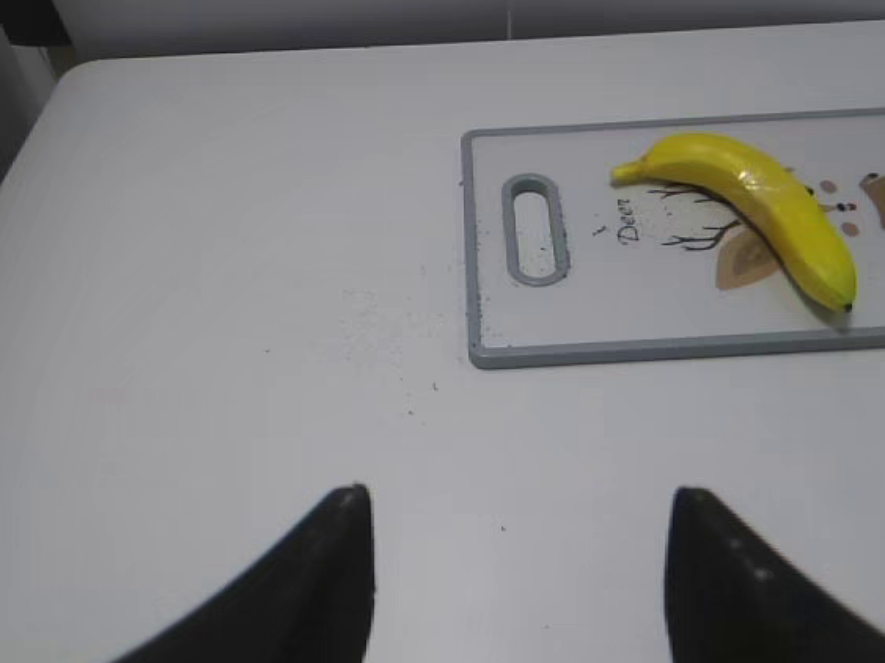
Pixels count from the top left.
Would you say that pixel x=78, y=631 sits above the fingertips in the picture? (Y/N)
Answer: N
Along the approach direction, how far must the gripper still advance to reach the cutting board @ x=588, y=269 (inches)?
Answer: 15.1in
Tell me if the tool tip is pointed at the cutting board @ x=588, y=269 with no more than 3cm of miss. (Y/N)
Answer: N
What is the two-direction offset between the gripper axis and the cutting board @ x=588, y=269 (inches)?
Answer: right: 1.9in, down: 2.3in
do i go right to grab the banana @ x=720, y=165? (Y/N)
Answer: Y
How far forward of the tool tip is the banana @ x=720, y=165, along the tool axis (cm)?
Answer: 41.9cm
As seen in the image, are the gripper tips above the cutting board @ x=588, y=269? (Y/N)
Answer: N
